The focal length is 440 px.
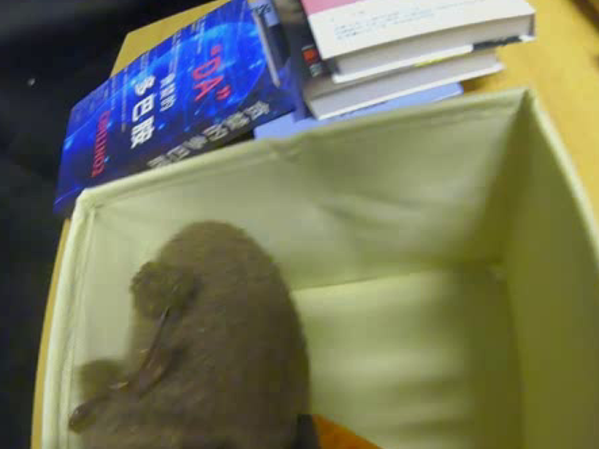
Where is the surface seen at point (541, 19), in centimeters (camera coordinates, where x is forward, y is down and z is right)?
(36.2, -24.4, 25.4)

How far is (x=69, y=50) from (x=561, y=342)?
2.733 ft

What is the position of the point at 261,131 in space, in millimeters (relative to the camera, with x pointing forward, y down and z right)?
(351, -86, -30)

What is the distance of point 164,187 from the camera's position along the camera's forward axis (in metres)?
0.192

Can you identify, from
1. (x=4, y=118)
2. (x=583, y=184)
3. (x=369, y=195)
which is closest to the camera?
(x=369, y=195)

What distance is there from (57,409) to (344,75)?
29.1 cm

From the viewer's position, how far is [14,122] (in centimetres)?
72.8

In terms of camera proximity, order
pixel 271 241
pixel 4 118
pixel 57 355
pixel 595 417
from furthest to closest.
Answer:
pixel 4 118 > pixel 271 241 > pixel 57 355 > pixel 595 417

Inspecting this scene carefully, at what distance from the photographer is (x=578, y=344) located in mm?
132

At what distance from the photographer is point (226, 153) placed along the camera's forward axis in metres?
0.180

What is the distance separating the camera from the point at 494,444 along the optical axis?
0.211 metres

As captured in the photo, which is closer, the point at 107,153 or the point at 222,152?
the point at 222,152

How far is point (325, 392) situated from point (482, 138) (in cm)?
19.7

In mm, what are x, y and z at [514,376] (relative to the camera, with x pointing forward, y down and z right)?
(226, 100, 129)

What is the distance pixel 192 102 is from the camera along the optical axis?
1.183 feet

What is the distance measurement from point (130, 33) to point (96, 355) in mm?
664

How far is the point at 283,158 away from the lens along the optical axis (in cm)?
18.2

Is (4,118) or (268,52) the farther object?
(4,118)

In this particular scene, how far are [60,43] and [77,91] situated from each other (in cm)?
13.1

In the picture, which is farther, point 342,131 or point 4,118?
point 4,118

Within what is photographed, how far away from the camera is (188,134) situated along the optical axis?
34.9 centimetres

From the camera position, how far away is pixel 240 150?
0.586 ft

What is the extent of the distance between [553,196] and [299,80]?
237 mm
